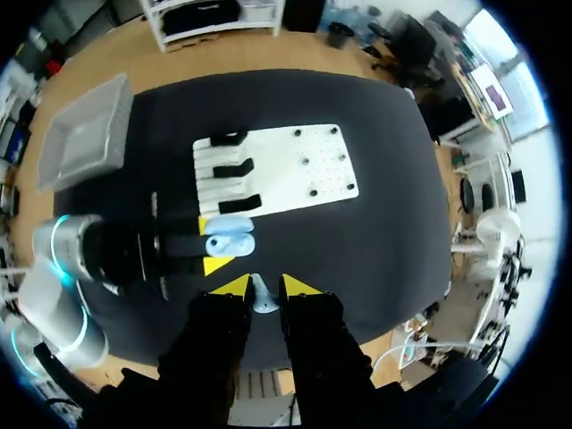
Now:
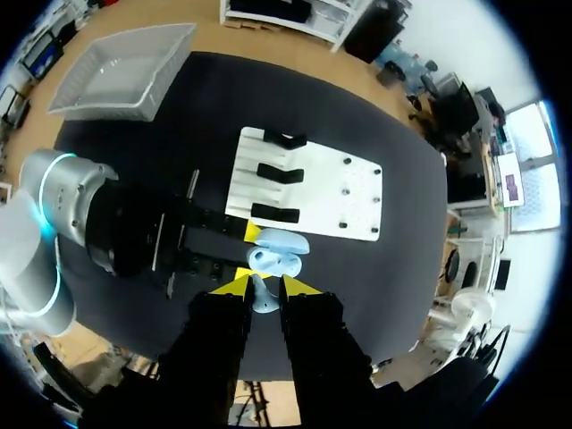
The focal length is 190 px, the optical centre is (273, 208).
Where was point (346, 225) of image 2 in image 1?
[316, 192]
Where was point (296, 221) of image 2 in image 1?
[259, 205]
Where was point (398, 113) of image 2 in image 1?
[360, 68]
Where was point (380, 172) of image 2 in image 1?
[337, 129]
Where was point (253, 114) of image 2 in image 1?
[200, 127]
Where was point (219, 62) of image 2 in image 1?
[159, 95]
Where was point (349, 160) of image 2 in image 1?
[299, 131]
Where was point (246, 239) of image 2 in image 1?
[201, 232]
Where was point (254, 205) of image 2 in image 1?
[219, 204]
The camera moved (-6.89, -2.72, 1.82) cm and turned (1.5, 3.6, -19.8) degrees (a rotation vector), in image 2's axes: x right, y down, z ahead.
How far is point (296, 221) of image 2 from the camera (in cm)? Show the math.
Match in image 1: (259, 205)
Lens distortion: small
Corrected for the turn = (259, 205) rotated by (-1.5, -3.6, 19.8) degrees = (248, 203)
Disparity in x = 248 - 296 = -48 px
Pixels from centre = 248 - 273 = -25 px
Depth = (focal length · move right - pixels from centre · move ahead) / disparity = (190 · (-6.89) - (-25) · 1.82) / (-48) = (-1309.1 - (-45.5)) / (-48) = -1263.6 / (-48) = 26.3 cm
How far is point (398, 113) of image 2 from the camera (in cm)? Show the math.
Match in image 1: (360, 68)
Lens distortion: too large to triangulate
Depth ≈ 142.9 cm
